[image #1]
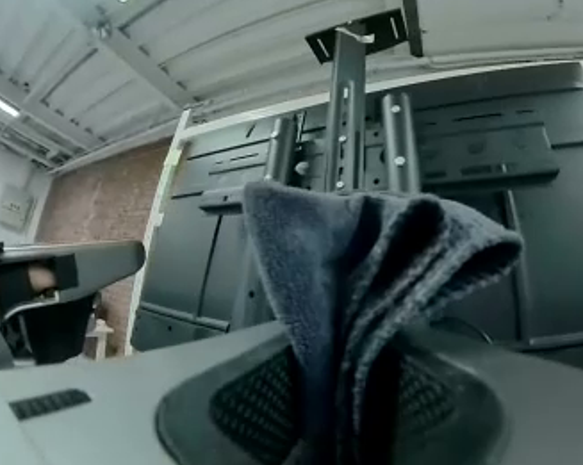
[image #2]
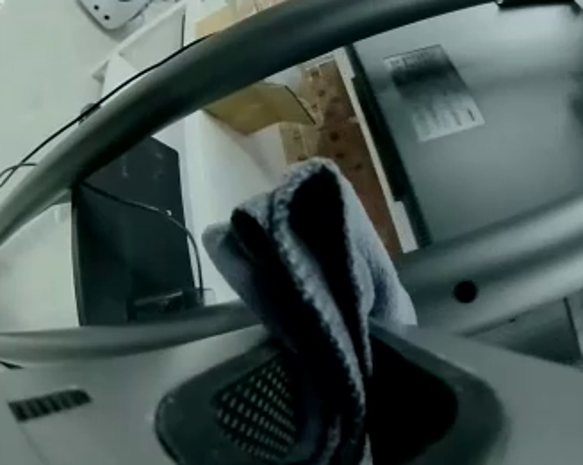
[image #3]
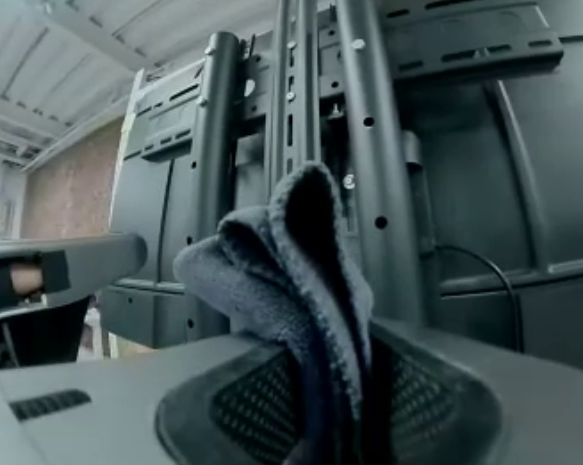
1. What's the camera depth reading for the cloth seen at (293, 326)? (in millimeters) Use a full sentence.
The distance between the camera and the cloth seen at (293, 326) comes out to 89 millimeters.
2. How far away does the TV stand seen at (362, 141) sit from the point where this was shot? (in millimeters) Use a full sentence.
Relative to the camera, the TV stand seen at (362, 141) sits at a depth of 215 millimeters.
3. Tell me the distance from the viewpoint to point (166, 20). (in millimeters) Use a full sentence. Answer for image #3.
The estimated depth of point (166, 20) from the camera is 1620 millimeters.
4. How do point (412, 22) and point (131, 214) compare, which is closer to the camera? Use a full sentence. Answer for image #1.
Depth-wise, of point (412, 22) and point (131, 214), the nearer is point (412, 22).
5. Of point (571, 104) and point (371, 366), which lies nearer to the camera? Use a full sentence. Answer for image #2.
Comparing point (571, 104) and point (371, 366), the smaller distance from the camera belongs to point (371, 366).
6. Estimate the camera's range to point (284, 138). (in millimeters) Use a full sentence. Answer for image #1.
The depth at point (284, 138) is 455 millimeters.
